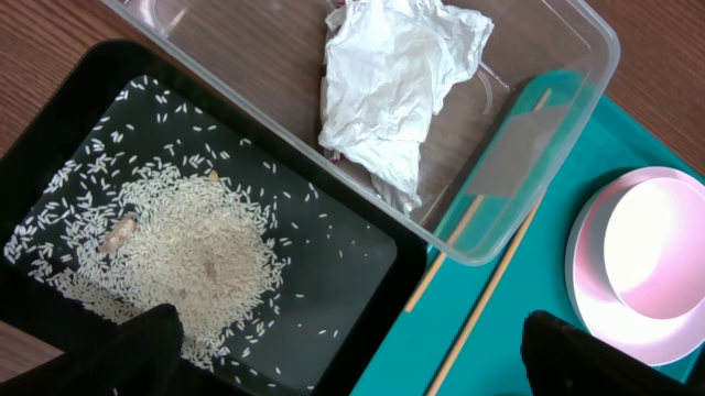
Q: Looking at this photo's reflection in a mirror, which side of the picture is the black tray seen at (x=50, y=317) on, left or right?
A: right
Q: Is the black tray seen at (x=50, y=317) farther from the right or left edge of the photo?
A: right
